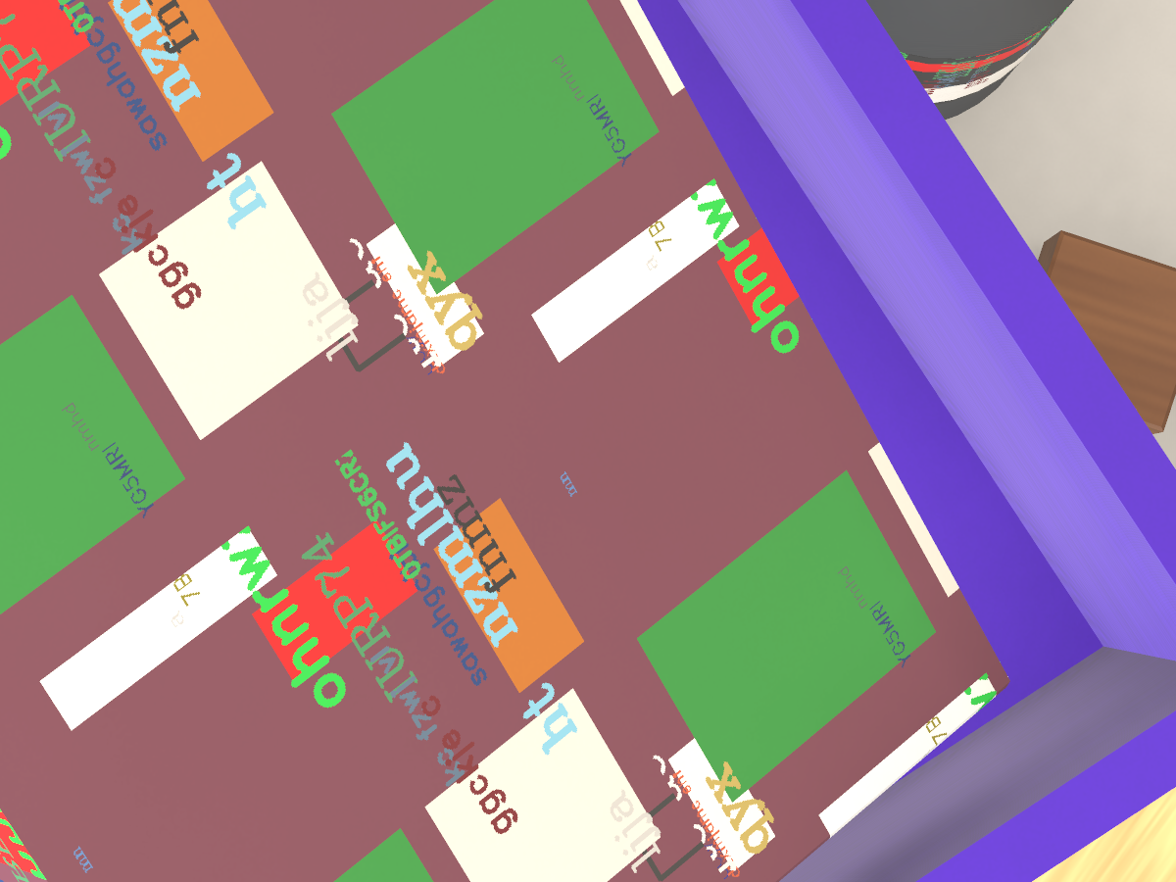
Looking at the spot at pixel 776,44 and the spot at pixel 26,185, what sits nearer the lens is the spot at pixel 26,185.
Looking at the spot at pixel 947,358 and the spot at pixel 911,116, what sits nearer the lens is the spot at pixel 911,116.
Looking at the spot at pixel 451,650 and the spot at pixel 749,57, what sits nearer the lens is the spot at pixel 451,650.
